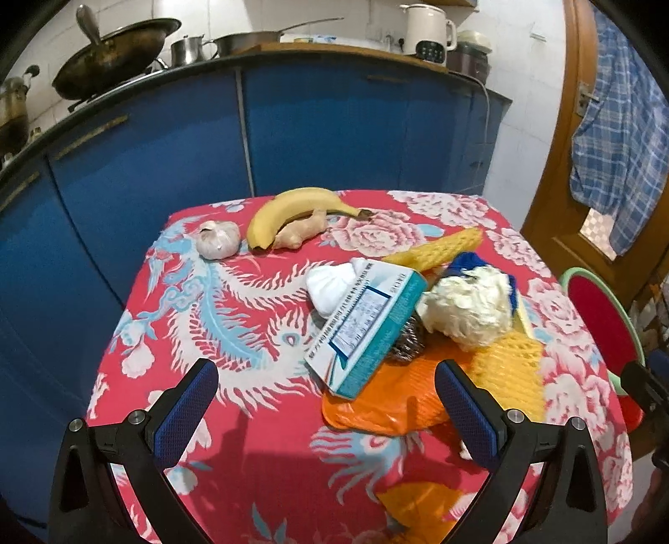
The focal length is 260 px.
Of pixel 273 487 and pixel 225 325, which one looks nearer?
pixel 273 487

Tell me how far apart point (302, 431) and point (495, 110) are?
1.37 meters

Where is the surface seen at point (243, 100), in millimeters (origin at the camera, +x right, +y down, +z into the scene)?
(-157, -345, 369)

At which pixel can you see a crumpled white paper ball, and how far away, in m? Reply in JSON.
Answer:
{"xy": [468, 309], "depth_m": 0.126}

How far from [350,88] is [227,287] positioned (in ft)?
1.70

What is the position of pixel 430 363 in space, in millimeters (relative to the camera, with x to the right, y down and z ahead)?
(72, 54, 165)

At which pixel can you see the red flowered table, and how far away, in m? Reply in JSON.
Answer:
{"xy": [234, 318], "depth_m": 0.225}

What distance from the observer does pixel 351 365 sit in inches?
5.74

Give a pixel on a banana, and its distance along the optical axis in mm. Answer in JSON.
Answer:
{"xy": [293, 209], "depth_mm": 315}

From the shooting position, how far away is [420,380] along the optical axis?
0.16 m

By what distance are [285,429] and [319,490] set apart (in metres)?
0.05

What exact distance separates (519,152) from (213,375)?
1.46 metres

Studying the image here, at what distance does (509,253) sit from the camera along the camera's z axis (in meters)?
0.30

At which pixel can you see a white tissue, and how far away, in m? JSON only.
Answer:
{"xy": [330, 284], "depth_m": 0.203}

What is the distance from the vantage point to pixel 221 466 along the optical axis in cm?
13.4

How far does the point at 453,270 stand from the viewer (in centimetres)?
18.3

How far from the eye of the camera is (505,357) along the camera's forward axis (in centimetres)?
12.9

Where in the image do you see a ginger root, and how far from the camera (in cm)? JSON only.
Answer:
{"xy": [299, 234], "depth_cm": 28.6}

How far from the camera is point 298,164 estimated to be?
533 millimetres

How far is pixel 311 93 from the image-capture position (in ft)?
1.40

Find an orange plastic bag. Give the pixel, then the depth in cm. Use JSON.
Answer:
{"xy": [385, 406], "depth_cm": 15.0}

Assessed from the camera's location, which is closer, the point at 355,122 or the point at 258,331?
the point at 258,331
